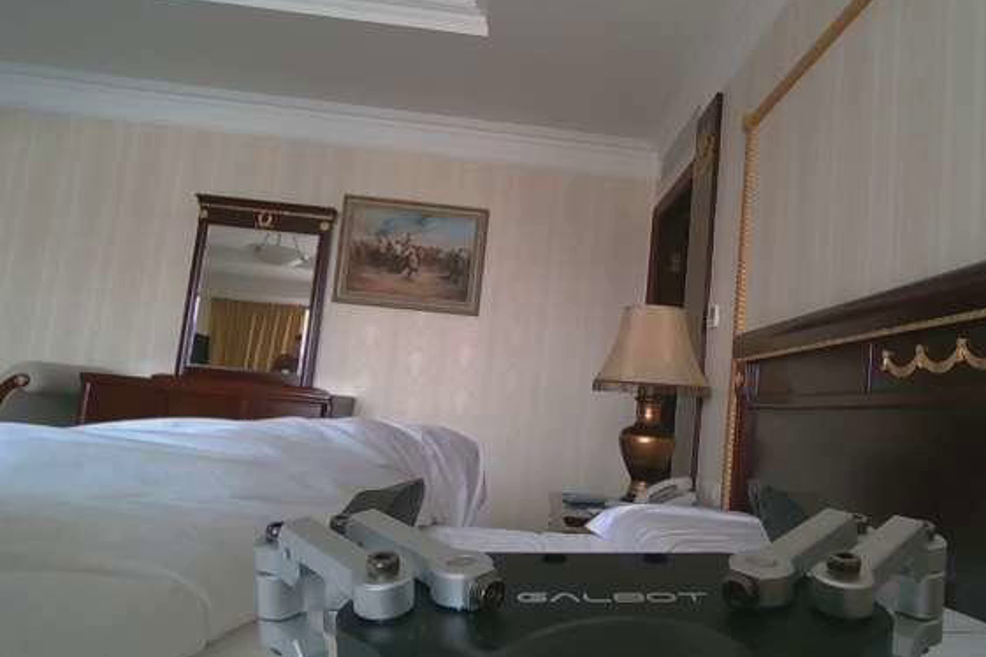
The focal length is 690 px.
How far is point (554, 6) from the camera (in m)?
2.630
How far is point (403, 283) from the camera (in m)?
3.621
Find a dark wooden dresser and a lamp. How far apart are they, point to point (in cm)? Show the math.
Dark wooden dresser: at (111, 396), depth ≈ 304.3 cm
Lamp: at (654, 364), depth ≈ 232.9 cm
Gap across the image ≈ 231.4 cm
Depth gap = 304.3 − 232.9 = 71.4 cm
Straight-line distance = √(gap across the image² + depth gap²) = √(231.4² + 71.4²) = 242.2 cm
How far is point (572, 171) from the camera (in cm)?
375.8
